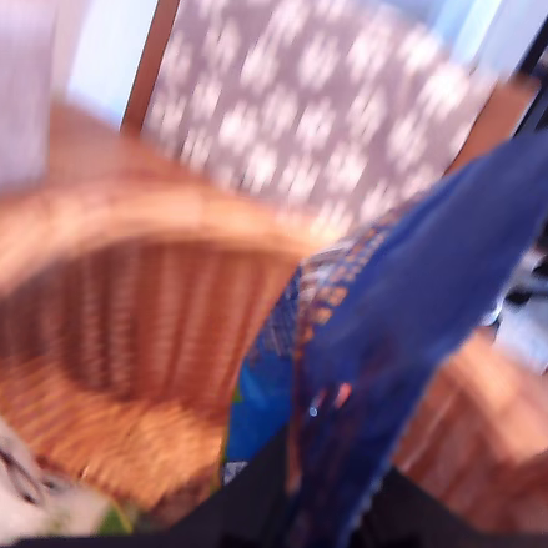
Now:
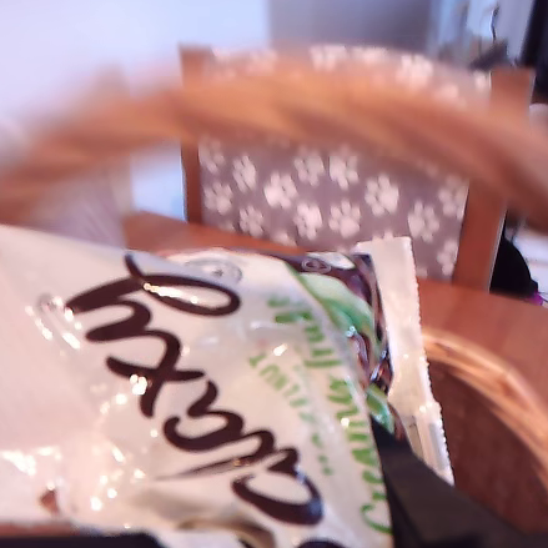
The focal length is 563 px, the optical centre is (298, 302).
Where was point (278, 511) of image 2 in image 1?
moved
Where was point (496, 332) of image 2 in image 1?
hidden
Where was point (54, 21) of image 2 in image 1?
out of view
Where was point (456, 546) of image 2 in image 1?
on the gripper
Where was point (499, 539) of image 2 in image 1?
on the gripper
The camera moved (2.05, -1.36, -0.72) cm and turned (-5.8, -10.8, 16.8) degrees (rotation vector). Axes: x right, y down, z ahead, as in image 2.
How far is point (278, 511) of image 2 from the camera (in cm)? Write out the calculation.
Same point in image 1: it moved, so can't triangulate
Estimated depth ≈ 8.9 cm
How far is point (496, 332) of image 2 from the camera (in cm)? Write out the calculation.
Same point in image 1: hidden, so can't triangulate
Estimated depth ≈ 32.2 cm
